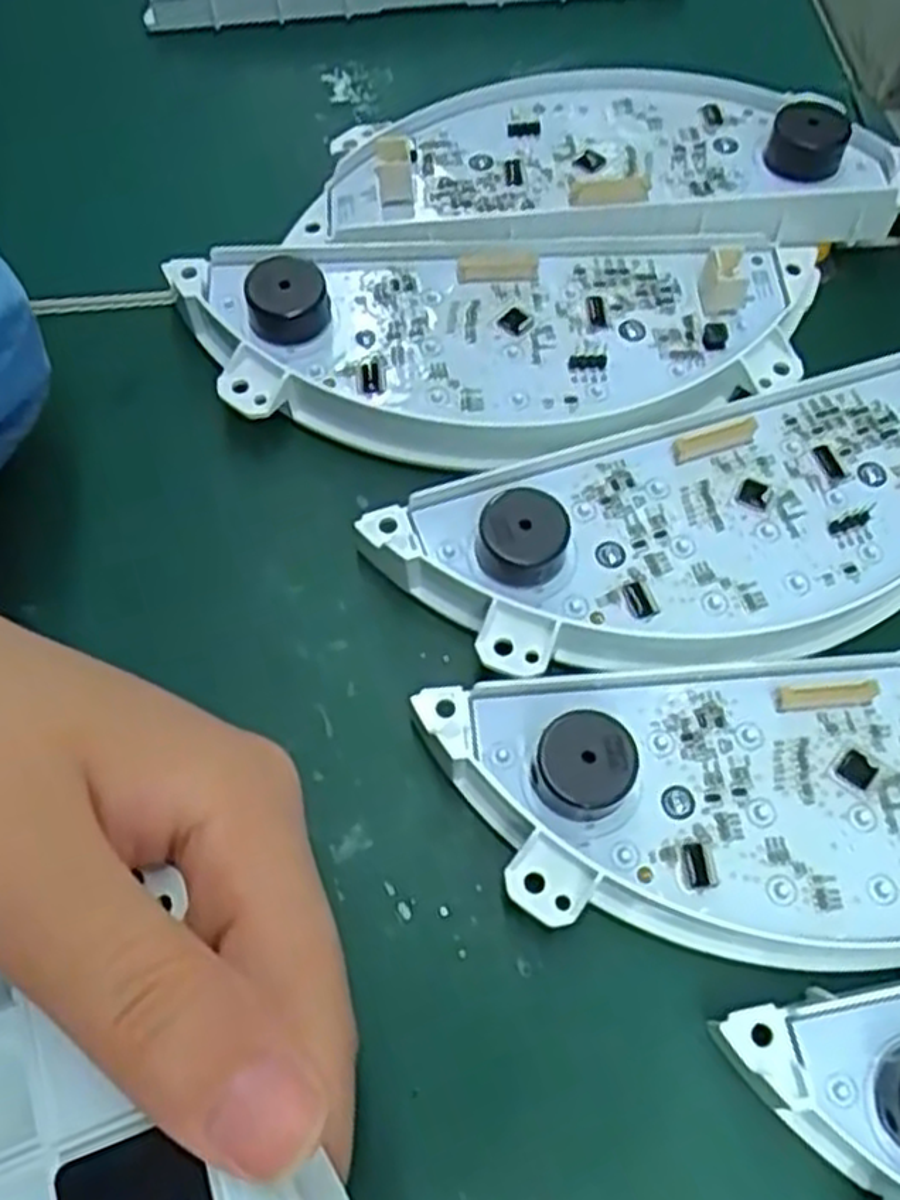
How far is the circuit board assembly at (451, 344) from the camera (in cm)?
25.6
